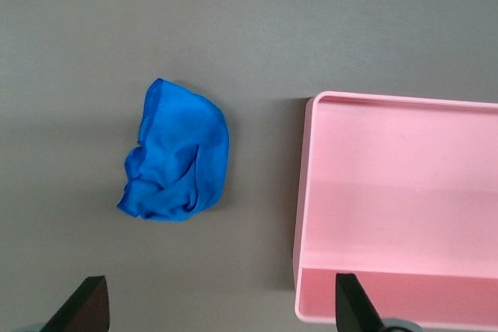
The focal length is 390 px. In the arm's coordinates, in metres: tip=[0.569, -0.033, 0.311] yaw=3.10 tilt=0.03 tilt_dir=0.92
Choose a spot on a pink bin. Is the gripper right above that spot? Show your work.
Pink bin: pixel (430, 198)
Where the gripper would land: (240, 152)
Gap right in the picture: about 0.242 m
Gap up in the picture: about -0.060 m
Picture right, in the arm's axes = (cos(yaw), sin(yaw)) = (cos(3.10), sin(3.10)) = (-0.999, 0.042)
Picture up, in the arm's axes = (-sin(yaw), cos(yaw)) = (-0.042, -0.999)
Move = gap right * picture right + gap up * picture up = 0.242 * (-0.999, 0.042) + (-0.060) * (-0.042, -0.999) = (-0.239, 0.070) m
Target = tip + move = (0.569, -0.033) + (-0.239, 0.070) = (0.330, 0.037) m
Distance to move = sqrt((-0.239)^2 + 0.070^2) = 0.249 m
Lined up (within 0.02 m)? 0.249 >= 0.02, so no
